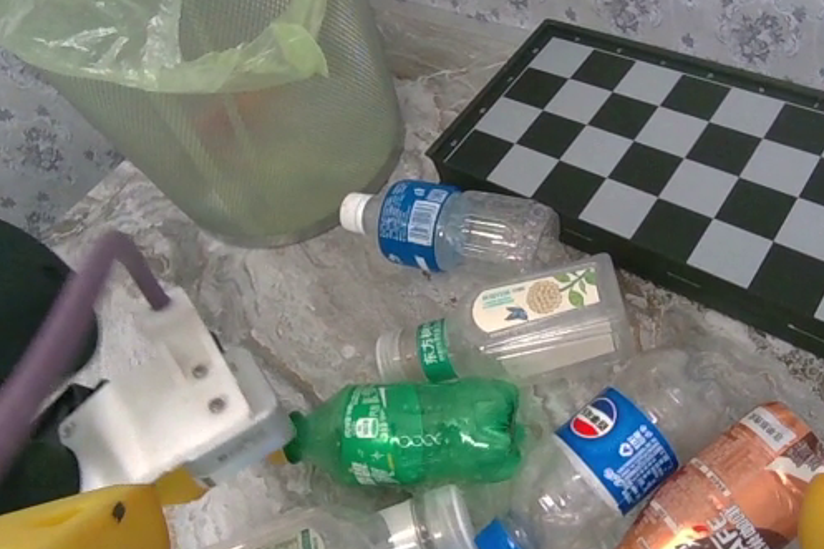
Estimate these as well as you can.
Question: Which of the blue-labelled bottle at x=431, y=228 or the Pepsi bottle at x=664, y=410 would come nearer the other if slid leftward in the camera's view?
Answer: the Pepsi bottle

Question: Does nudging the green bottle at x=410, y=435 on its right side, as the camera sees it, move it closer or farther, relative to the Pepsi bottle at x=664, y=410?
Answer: farther

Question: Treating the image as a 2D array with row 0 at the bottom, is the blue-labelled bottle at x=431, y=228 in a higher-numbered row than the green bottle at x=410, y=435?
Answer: yes

